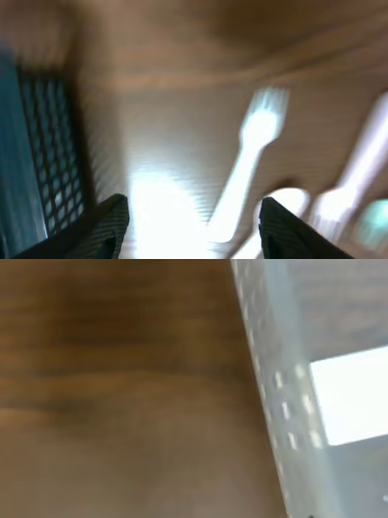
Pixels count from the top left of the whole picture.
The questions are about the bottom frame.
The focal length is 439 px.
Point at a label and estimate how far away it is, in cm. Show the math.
Position in the image: (363, 395)
Endpoints: (356, 353), (375, 437)
Span in pixels = √((375 - 356)² + (437 - 353)²) = 86 px
Actual span ≈ 4.6 cm
Depth = focal length × actual span / span in pixels = 439 × 4.6 / 86 = 23.5 cm
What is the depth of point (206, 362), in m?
0.240
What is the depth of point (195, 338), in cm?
24.2
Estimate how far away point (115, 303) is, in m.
0.246
